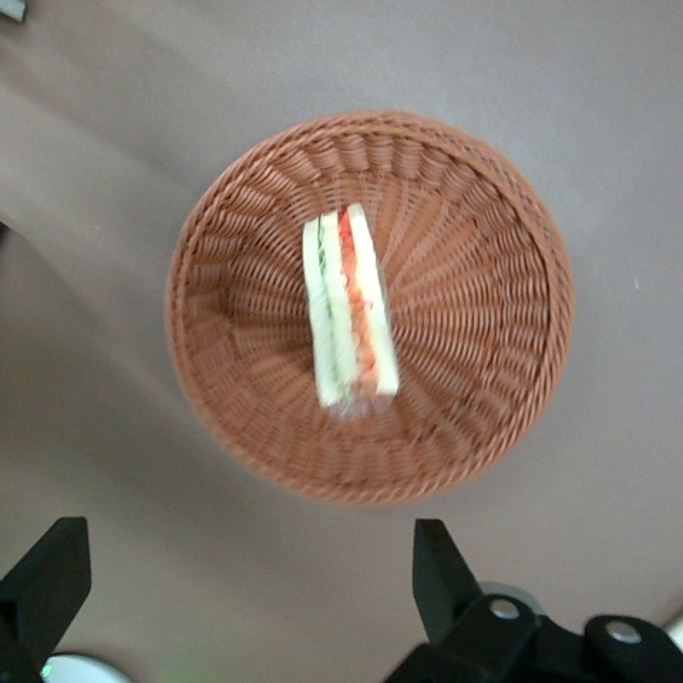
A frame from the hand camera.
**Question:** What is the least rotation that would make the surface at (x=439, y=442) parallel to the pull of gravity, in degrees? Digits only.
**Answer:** 32

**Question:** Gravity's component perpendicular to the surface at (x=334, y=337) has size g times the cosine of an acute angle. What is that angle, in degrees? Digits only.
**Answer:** 48

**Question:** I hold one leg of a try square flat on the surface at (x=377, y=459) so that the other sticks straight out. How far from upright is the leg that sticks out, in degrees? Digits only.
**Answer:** 53

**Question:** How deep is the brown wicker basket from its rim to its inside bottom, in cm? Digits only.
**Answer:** 4

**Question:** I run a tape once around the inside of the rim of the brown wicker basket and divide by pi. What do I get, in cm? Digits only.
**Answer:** 27

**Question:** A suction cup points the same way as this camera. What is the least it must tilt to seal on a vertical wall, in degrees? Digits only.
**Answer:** 74

